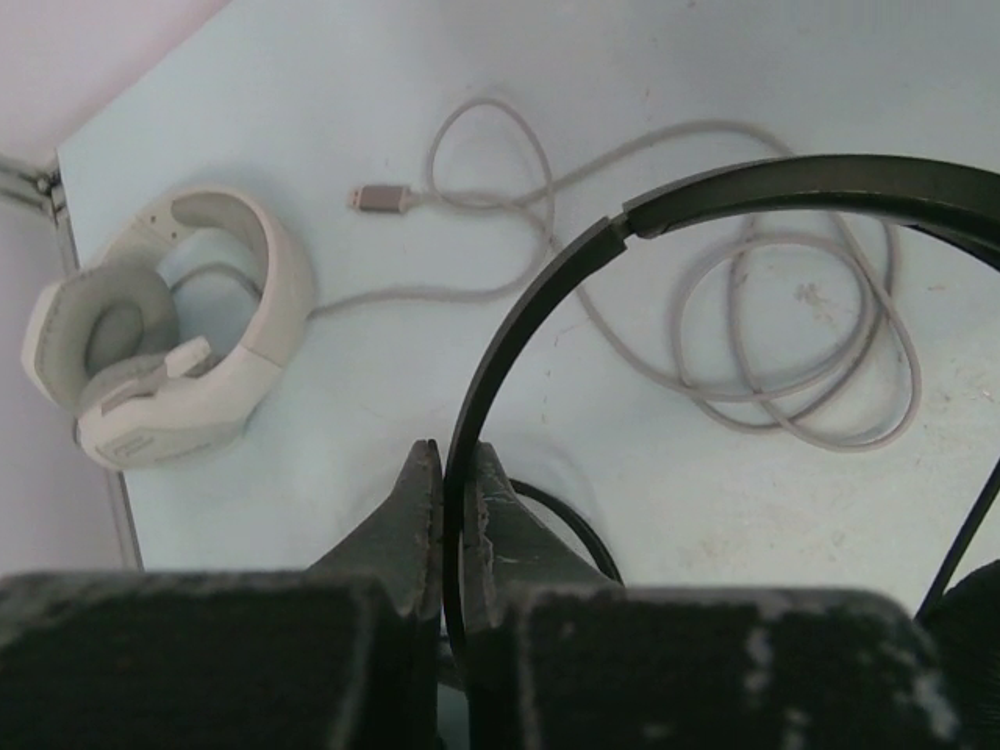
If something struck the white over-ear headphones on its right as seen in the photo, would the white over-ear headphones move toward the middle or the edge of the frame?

the edge

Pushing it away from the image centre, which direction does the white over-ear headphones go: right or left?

left

